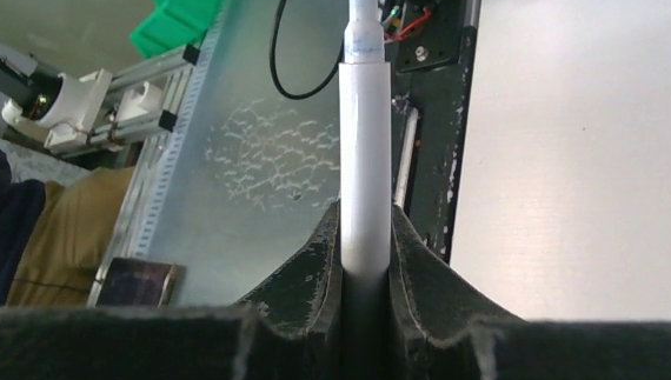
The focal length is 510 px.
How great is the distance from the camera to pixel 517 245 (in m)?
0.38

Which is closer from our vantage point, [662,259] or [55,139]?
[662,259]

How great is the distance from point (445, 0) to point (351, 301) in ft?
1.54

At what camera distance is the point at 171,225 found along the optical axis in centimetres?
70.0

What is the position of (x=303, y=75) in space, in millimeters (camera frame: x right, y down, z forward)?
(-39, -142, 628)

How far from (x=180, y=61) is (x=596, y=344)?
0.88 meters

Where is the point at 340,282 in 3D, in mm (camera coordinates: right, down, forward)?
(1, 18, 101)

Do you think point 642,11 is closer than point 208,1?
Yes

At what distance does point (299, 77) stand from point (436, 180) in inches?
10.48

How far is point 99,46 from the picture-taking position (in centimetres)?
201.6

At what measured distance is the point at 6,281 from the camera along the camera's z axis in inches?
39.55

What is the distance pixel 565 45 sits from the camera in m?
0.41

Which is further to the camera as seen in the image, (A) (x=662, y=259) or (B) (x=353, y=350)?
(A) (x=662, y=259)

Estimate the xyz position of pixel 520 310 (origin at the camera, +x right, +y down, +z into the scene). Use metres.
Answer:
(0.133, 0.086, 0.359)

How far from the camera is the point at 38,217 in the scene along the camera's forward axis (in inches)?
41.26

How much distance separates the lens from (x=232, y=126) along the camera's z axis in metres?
0.69

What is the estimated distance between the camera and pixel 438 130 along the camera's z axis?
0.46 metres

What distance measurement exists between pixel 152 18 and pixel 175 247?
15.35 inches

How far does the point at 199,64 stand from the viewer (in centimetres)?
82.9

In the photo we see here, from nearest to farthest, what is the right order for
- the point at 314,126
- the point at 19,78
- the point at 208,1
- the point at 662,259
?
the point at 662,259 → the point at 314,126 → the point at 208,1 → the point at 19,78

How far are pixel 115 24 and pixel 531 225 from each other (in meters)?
1.92

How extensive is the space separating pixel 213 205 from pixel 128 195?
0.762ft

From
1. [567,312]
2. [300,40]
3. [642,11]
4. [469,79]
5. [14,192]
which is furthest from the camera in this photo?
[14,192]
